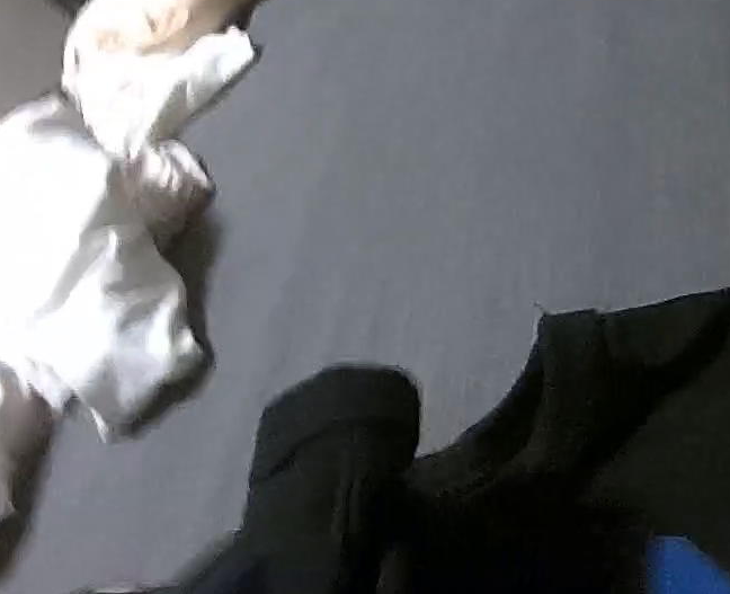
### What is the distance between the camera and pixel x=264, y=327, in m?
The camera is 0.382 m from pixel x=264, y=327.

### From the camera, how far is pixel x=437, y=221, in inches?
About 13.1 in from the camera.

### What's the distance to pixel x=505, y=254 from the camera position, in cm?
The camera is 28.8 cm from pixel x=505, y=254.

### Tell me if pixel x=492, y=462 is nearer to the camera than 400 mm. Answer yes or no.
yes

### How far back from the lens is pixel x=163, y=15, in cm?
Close to 73.4 cm.

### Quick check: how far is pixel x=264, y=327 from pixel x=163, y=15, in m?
Straight line: 0.468 m.

